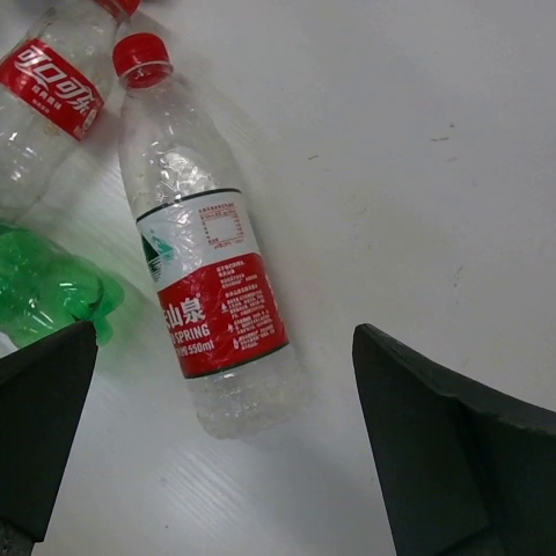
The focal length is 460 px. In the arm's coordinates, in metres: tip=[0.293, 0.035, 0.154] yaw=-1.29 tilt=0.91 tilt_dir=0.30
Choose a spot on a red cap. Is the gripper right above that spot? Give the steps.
Red cap: at (140, 49)
Going straight down, the gripper lands at: (234, 319)
Offset right in the picture ≈ -0.052 m
Offset up in the picture ≈ 0.147 m
Picture right, in the arm's axes = (cos(yaw), sin(yaw)) = (cos(-1.29), sin(-1.29)) = (0.277, -0.961)
Picture up, in the arm's axes = (-sin(yaw), cos(yaw)) = (0.961, 0.277)
Move = offset right × picture right + offset up × picture up = -0.052 × (0.277, -0.961) + 0.147 × (0.961, 0.277) = (0.127, 0.091) m
Goal = tip + move = (0.293, 0.035) + (0.127, 0.091) = (0.420, 0.126) m
Distance to move = √(0.127² + 0.091²) = 0.156 m
Lined up (within 0.02 m)? 0.156 ≥ 0.02, so no
